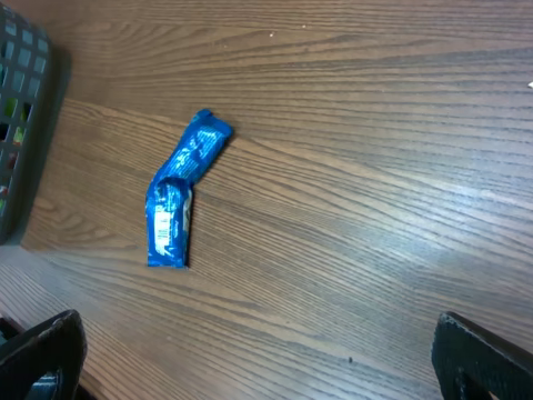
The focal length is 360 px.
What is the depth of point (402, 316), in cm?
30.3
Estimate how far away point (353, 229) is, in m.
0.331
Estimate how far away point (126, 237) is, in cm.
46.7
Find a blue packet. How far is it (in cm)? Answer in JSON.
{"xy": [207, 133], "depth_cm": 39.0}
